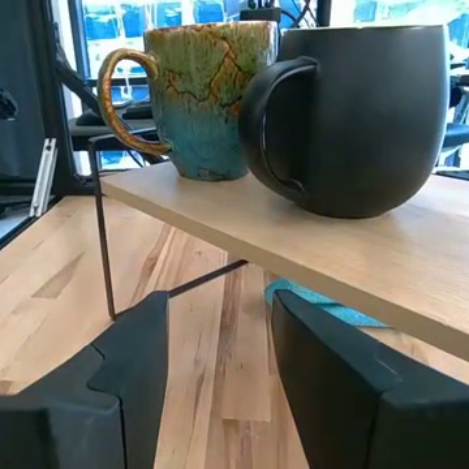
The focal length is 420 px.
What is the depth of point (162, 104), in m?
0.311
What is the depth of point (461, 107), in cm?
295.5
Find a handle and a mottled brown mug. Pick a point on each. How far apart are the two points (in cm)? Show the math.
Handle: at (149, 147), depth ≈ 32.6 cm
Mottled brown mug: at (201, 59), depth ≈ 28.0 cm
Difference across the image ≈ 6.3 cm
Depth difference = 32.6 − 28.0 = 4.6 cm
Straight-line distance = √(difference across the image² + depth difference²) = √(6.3² + 4.6²) = 7.8 cm
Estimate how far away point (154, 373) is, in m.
0.078
